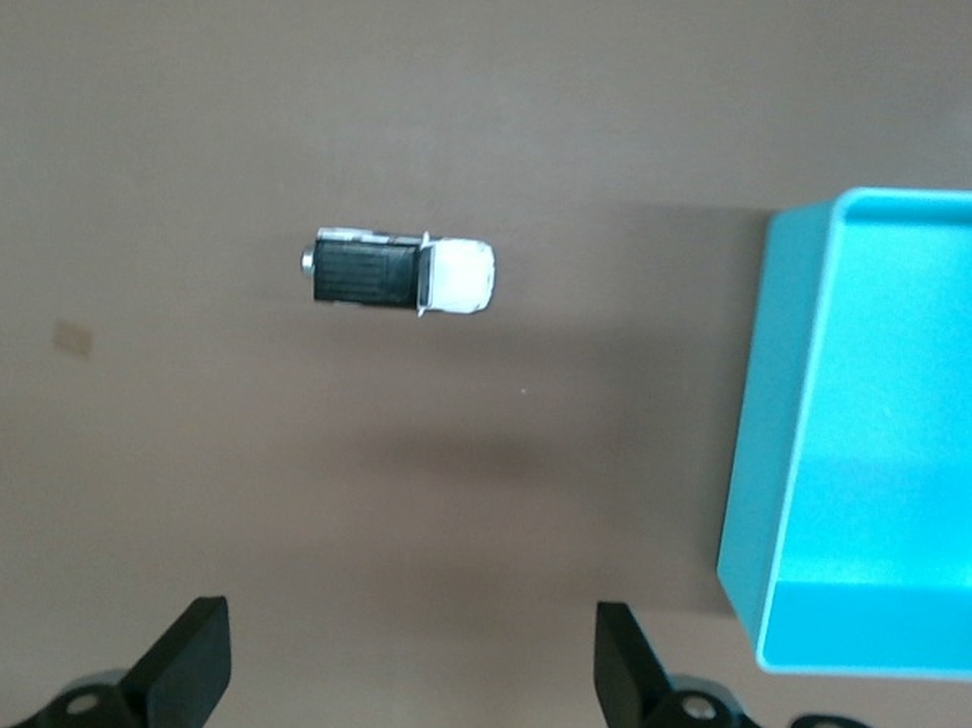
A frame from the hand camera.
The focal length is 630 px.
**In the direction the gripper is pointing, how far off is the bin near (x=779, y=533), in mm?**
233 millimeters

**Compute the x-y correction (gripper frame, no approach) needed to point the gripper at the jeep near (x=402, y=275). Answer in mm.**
Left: 23 millimeters; up: 105 millimeters

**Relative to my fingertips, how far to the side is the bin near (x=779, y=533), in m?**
Right: 0.221 meters

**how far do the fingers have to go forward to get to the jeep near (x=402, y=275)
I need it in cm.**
25.7 centimeters

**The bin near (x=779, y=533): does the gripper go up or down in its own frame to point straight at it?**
Down

